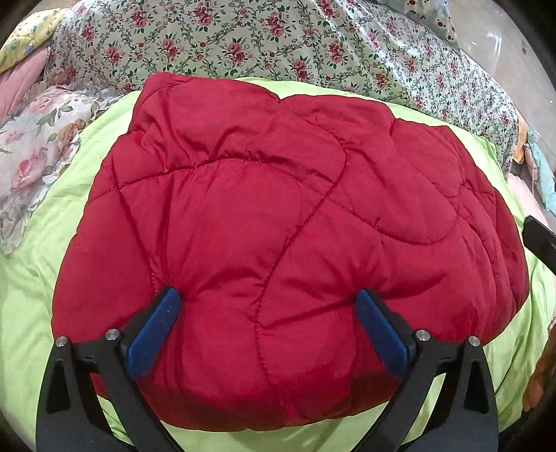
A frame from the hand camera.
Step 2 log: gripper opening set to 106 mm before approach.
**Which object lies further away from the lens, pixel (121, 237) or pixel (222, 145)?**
pixel (222, 145)

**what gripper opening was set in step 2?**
106 mm

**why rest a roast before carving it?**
Resting lets the juices settle back into the meat so less runs out when it's cut.

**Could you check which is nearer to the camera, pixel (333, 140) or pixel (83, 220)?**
pixel (83, 220)

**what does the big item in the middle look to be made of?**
stitched, padded fabric

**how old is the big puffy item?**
can't tell from the photo

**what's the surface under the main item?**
a light green cloth

